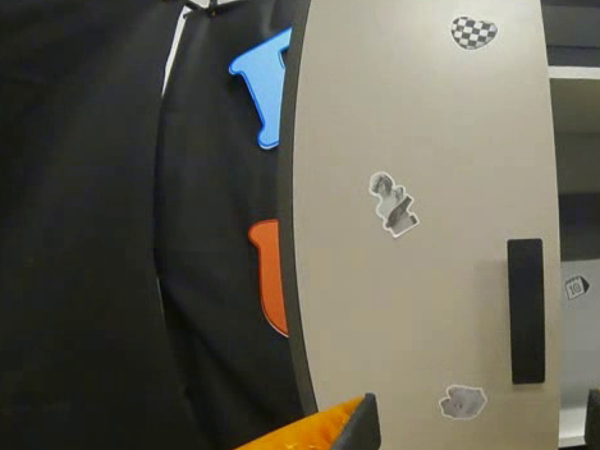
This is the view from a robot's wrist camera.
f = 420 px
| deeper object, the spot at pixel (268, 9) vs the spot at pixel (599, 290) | the spot at pixel (268, 9) |
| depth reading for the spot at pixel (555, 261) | 0.302 m |
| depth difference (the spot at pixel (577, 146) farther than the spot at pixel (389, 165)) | 0.166 m |
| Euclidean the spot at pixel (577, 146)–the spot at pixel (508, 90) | 0.319 m |
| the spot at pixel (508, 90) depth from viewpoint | 0.319 m |
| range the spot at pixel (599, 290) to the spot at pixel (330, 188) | 0.486 m |
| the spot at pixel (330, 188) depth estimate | 0.376 m |
